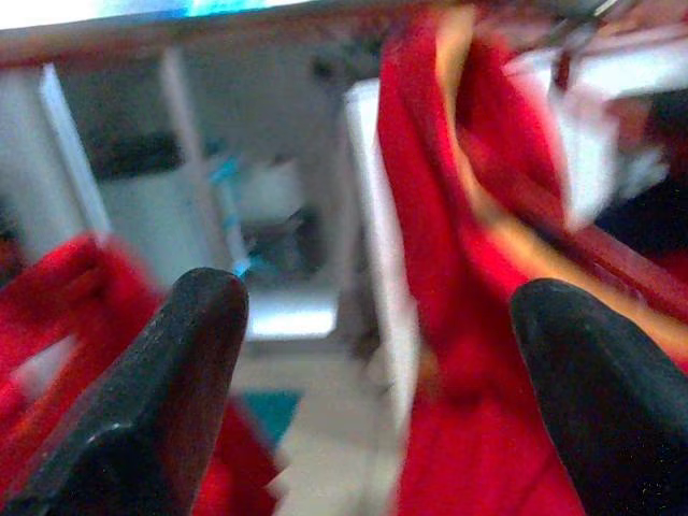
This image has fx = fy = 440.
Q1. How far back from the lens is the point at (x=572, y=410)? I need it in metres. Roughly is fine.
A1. about 0.08 metres

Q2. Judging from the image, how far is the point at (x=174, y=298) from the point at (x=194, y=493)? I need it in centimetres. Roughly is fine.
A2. about 3 centimetres

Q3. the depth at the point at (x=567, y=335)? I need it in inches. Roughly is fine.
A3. about 3 inches

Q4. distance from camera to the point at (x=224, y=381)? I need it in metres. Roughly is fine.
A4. about 0.09 metres

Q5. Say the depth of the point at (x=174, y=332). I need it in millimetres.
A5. about 71 millimetres

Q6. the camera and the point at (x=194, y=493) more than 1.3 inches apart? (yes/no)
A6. yes

